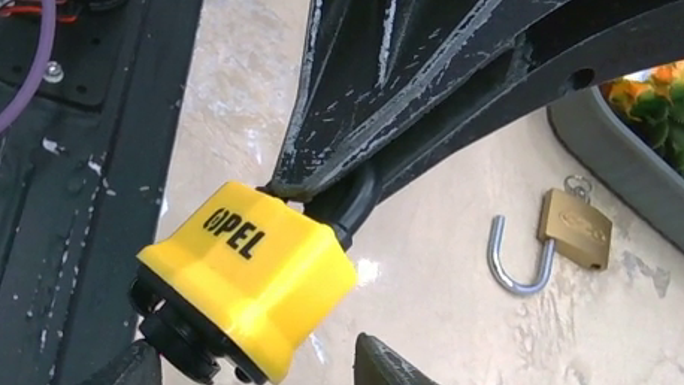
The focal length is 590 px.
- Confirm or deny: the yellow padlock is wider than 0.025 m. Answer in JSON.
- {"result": true}
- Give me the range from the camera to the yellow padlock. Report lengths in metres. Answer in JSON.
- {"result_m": 0.132}
